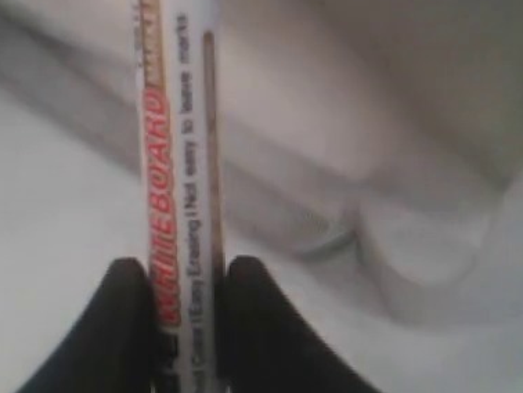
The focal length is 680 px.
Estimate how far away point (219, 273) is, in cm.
10.9
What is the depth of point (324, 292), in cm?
23.5
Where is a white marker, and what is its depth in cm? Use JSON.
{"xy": [177, 136], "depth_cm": 10.2}
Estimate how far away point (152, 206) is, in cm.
10.6
